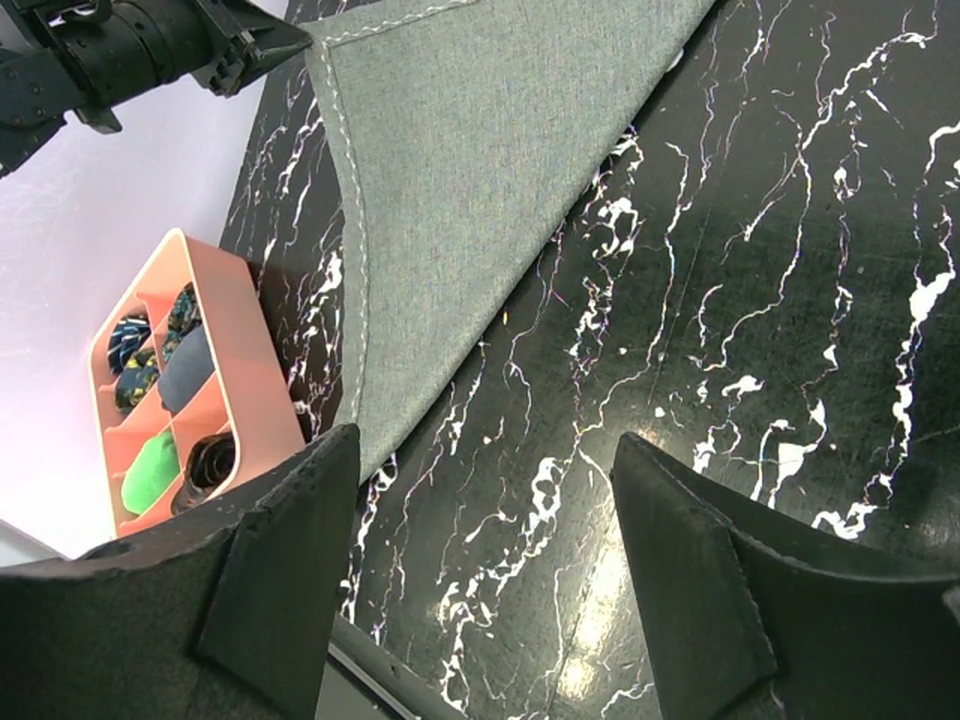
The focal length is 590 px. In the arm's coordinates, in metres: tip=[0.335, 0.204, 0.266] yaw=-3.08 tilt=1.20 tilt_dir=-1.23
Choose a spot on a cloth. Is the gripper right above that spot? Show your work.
Cloth: pixel (474, 113)
Where the gripper would land: (731, 479)
Gap right in the picture ≈ -0.172 m
Gap up in the picture ≈ 0.314 m
Picture right, in the arm's axes = (cos(yaw), sin(yaw)) = (cos(-3.08), sin(-3.08)) = (-0.998, -0.062)
Picture up, in the arm's axes = (-sin(yaw), cos(yaw)) = (0.062, -0.998)
Move = gap right × picture right + gap up × picture up = -0.172 × (-0.998, -0.062) + 0.314 × (0.062, -0.998) = (0.191, -0.303) m
Goal = tip + move = (0.335, 0.204) + (0.191, -0.303) = (0.526, -0.099) m
Distance to move = √(0.191² + (-0.303)²) = 0.358 m
Lined up (within 0.02 m)? 0.358 ≥ 0.02, so no
